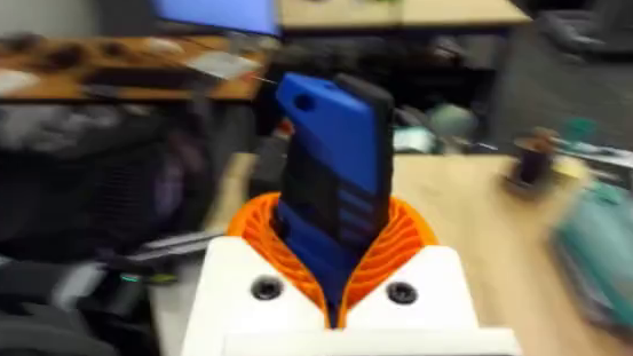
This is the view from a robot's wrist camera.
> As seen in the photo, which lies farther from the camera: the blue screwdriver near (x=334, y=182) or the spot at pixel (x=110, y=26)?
The spot at pixel (x=110, y=26)
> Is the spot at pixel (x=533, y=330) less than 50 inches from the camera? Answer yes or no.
Yes
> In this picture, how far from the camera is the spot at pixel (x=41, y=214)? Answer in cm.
About 87.3 centimeters
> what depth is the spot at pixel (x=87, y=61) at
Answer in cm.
About 182.0 centimeters
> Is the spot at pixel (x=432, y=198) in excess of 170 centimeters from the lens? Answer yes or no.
No
